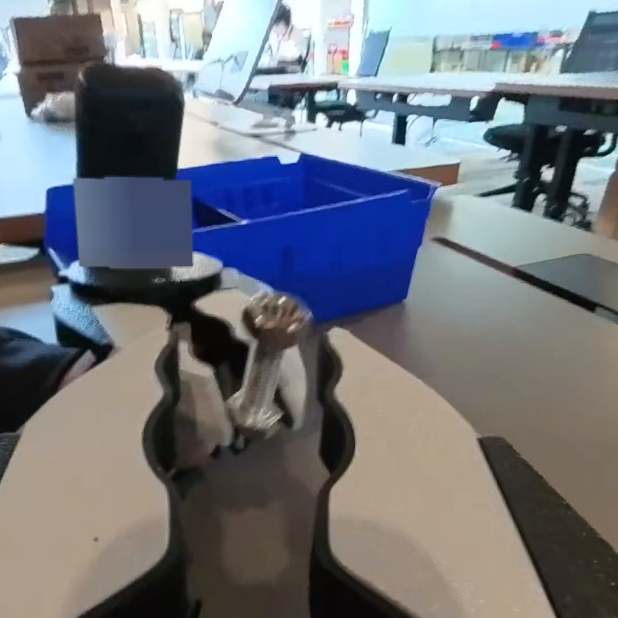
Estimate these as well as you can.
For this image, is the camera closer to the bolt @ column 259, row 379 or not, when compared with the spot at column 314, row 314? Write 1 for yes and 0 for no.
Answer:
1
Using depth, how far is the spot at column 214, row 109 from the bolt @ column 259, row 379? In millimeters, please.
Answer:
about 1541 mm
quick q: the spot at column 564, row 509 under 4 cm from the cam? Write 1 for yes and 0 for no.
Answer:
0
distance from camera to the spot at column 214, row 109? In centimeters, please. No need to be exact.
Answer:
about 158 cm
